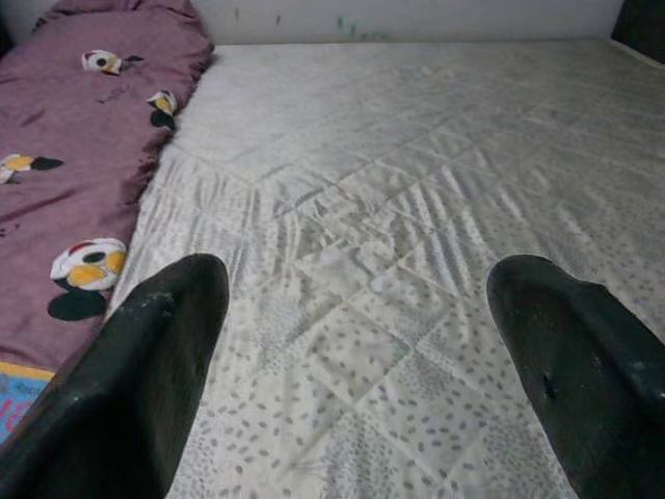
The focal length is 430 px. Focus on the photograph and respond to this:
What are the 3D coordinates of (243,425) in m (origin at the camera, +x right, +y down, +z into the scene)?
(-0.086, 0.164, 0.396)

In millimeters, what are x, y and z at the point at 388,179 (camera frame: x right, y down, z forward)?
(88, -119, 713)

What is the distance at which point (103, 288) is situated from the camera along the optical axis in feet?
1.692

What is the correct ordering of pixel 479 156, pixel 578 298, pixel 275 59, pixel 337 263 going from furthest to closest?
pixel 275 59, pixel 479 156, pixel 337 263, pixel 578 298

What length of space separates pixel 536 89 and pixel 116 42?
1058 mm

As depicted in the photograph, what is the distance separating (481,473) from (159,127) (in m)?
0.779

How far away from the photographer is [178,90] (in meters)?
0.946

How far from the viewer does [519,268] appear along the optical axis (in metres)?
0.091

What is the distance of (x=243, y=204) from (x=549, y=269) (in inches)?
24.06

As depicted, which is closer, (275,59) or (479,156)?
(479,156)

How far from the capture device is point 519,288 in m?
0.086

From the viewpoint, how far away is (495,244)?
23.08 inches

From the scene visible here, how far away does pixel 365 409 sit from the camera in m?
0.407

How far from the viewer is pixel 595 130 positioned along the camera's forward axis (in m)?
0.859

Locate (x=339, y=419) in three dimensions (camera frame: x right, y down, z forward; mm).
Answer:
(3, 159, 399)

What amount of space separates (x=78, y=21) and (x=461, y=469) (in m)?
1.338

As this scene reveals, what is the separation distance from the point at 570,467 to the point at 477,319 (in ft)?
1.427

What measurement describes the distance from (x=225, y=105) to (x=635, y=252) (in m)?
0.819

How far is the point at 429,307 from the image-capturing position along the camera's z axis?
0.501 m

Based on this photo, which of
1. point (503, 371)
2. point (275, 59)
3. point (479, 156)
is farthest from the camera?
point (275, 59)

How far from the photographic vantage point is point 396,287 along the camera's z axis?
0.526 metres

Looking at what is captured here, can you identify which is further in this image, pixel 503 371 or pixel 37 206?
pixel 37 206

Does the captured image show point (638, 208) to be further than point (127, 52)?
No
